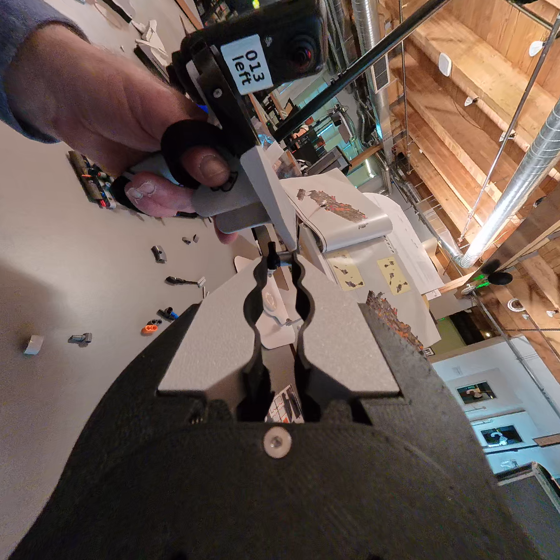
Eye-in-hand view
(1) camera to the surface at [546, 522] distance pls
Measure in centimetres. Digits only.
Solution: 48.9
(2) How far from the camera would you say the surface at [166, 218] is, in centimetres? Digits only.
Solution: 41.3
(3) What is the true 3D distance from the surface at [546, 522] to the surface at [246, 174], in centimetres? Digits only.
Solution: 88.0
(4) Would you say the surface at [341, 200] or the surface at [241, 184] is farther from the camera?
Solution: surface at [341, 200]
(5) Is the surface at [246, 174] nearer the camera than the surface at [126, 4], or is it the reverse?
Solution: surface at [246, 174]
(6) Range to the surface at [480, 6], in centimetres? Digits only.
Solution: 293.7
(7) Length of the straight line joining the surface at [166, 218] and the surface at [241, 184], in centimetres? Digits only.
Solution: 31.6
